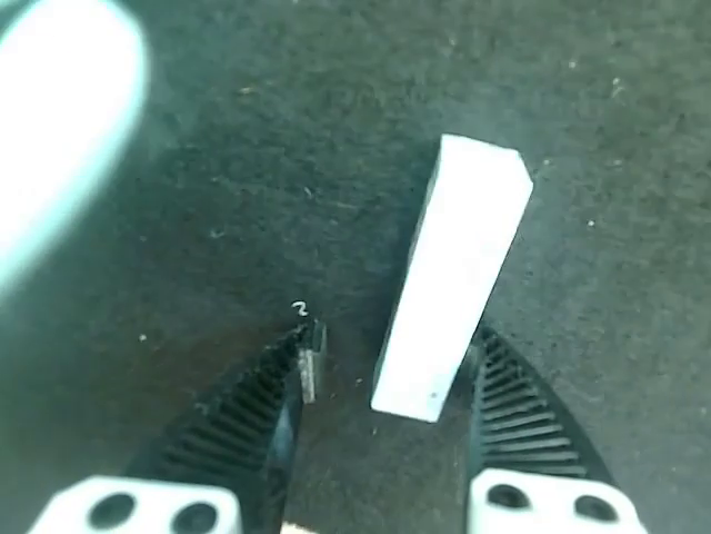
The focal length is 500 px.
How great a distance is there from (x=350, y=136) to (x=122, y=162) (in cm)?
5.5

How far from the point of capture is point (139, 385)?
0.522ft

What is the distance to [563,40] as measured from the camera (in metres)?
0.099

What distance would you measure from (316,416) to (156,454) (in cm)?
7.6

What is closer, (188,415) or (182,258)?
(188,415)

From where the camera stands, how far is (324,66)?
4.10 inches

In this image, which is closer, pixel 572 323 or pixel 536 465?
pixel 536 465

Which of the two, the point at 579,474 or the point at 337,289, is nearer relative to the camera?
the point at 579,474

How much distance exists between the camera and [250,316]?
141mm

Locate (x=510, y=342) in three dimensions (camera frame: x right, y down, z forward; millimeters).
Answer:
(44, 23, 138)

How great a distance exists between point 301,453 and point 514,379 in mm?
90

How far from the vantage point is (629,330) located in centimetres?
13.4

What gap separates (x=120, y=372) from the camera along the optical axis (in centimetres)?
15.7

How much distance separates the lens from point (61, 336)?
15.1 cm

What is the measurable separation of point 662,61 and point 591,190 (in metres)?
0.029

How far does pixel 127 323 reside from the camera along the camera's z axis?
5.77 inches

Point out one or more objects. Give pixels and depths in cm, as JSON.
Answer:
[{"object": "white eraser block", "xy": [450, 284], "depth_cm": 11.4}]

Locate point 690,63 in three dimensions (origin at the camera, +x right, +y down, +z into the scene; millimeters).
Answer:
(67, -38, 99)
